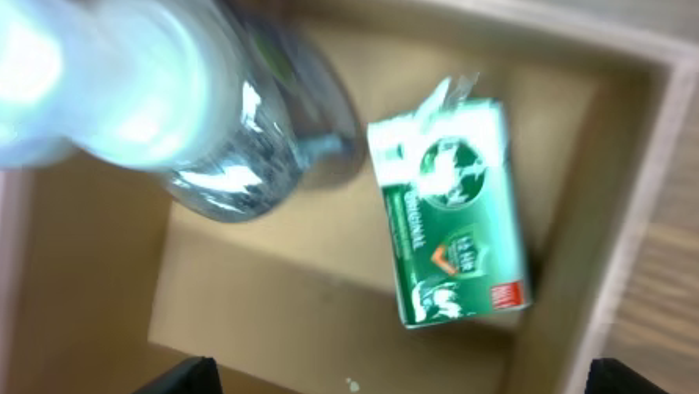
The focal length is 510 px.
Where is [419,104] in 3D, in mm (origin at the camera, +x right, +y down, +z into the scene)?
(33, -43, 234)

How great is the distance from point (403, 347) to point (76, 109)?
190mm

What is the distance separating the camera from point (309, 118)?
0.17m

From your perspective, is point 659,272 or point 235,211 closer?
point 235,211

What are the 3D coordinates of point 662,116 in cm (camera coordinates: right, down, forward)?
(7.7, -2.0, 11.9)

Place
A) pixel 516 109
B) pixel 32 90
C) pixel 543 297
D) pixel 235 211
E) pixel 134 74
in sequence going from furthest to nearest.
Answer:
pixel 516 109 → pixel 543 297 → pixel 235 211 → pixel 134 74 → pixel 32 90

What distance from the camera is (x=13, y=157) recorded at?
0.335 feet

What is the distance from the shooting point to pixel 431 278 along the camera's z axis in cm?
21.3

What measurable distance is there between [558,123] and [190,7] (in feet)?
0.53

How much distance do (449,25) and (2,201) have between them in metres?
0.15

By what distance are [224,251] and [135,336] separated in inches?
2.48

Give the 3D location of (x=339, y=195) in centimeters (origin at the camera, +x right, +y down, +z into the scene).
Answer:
(-0.4, -0.1, 24.8)

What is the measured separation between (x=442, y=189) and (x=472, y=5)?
0.09 metres

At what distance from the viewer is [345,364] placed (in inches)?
10.14

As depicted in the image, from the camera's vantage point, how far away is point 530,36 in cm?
14.4

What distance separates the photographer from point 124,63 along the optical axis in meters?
0.11

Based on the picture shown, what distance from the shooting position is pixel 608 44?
0.404ft

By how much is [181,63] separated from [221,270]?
0.17m

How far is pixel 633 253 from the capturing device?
21.9 cm

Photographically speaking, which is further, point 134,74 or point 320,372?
point 320,372

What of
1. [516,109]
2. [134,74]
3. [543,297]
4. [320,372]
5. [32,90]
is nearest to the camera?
[32,90]

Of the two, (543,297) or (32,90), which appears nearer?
(32,90)

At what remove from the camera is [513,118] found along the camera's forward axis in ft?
0.74
